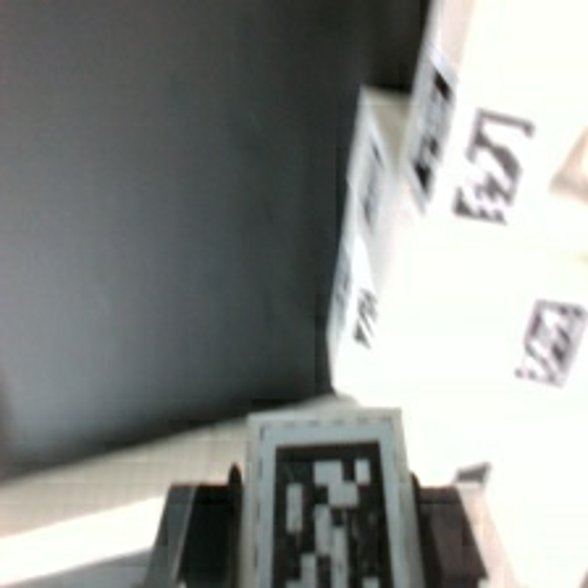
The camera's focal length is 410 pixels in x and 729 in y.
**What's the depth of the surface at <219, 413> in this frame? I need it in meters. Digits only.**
0.268

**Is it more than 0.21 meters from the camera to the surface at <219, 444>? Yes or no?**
yes

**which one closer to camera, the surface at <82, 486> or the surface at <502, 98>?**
surface at <502, 98>

